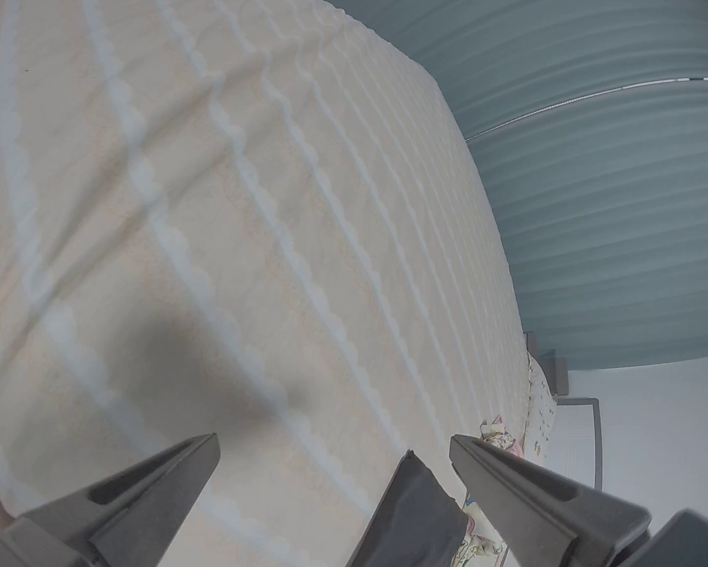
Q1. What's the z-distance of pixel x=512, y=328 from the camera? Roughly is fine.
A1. 95 cm

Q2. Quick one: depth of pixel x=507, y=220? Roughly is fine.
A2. 137 cm

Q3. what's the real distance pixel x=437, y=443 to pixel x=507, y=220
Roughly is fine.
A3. 144 cm

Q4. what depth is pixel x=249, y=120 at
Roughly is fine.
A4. 18 cm

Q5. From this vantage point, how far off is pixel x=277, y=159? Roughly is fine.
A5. 20 cm

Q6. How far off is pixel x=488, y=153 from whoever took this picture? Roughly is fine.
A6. 126 cm

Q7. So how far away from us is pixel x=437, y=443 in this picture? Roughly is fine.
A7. 32 cm

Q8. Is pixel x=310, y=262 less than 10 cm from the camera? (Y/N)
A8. N

